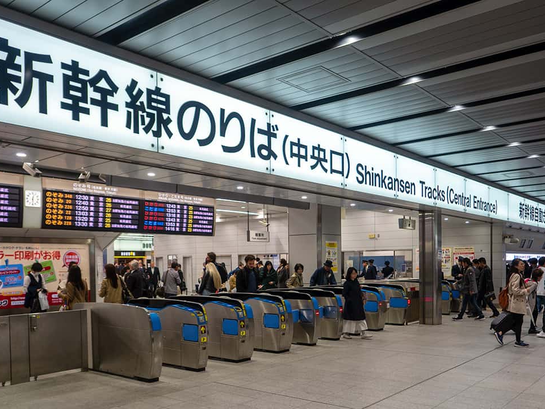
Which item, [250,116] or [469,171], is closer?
[250,116]

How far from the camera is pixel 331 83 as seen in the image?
6032 millimetres

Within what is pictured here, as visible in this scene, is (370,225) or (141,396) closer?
(141,396)

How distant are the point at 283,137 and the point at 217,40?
7.08ft

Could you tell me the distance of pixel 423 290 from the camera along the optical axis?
12012mm

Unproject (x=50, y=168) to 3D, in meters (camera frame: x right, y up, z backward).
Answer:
(-3.99, 0.64, -9.34)

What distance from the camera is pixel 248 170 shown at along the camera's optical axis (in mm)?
6156

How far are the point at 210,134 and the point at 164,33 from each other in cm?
135

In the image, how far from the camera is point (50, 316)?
23.1 ft

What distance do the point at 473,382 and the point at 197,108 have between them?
4.62 metres

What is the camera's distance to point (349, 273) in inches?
389

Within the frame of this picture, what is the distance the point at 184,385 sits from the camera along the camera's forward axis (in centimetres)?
632

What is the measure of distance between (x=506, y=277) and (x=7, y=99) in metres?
18.3

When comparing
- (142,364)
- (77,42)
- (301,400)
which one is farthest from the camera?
(142,364)

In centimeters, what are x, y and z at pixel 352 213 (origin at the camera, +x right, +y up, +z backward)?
(331, -39, -2160)

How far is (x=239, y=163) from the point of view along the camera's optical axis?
6.04m

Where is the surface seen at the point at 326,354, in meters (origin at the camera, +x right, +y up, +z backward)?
(0.87, -2.42, -8.40)

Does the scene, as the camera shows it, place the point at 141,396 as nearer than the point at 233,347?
Yes

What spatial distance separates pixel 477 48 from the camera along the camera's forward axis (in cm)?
501

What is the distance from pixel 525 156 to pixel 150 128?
8285 millimetres

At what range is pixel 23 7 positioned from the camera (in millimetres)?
4146

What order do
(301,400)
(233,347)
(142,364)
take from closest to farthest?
(301,400) → (142,364) → (233,347)

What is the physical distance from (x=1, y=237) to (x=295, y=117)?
666cm
